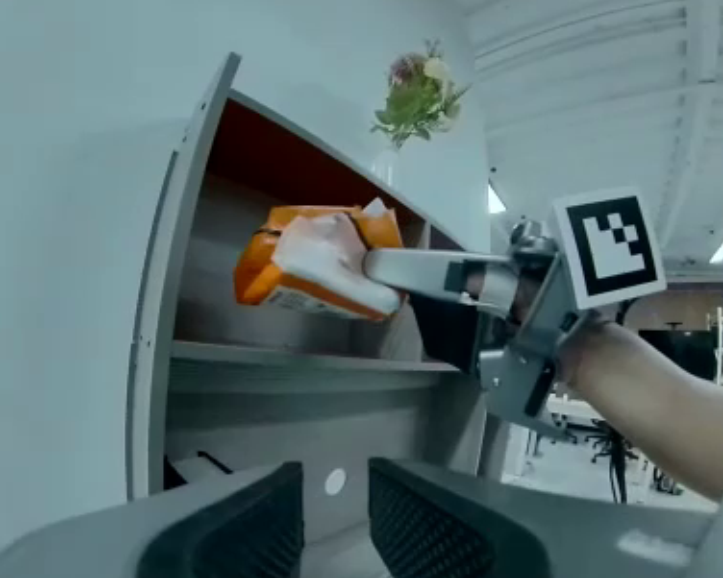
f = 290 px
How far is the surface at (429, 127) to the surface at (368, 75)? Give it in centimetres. 21.9 cm
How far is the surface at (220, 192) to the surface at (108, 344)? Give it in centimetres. 21.9 cm
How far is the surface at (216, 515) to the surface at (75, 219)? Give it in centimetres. 32.8 cm
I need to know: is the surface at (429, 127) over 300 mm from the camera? Yes
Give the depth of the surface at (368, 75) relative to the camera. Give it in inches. 22.7 in
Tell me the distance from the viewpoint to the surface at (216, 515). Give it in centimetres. 5.2 cm
